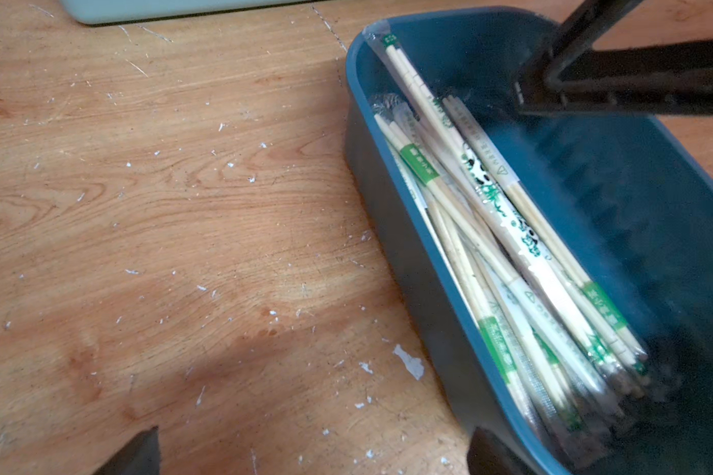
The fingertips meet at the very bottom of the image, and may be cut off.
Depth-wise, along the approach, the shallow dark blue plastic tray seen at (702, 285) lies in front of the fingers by ninety-four millimetres.
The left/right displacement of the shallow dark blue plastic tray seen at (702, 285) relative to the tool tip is two hundred eleven millimetres to the right.
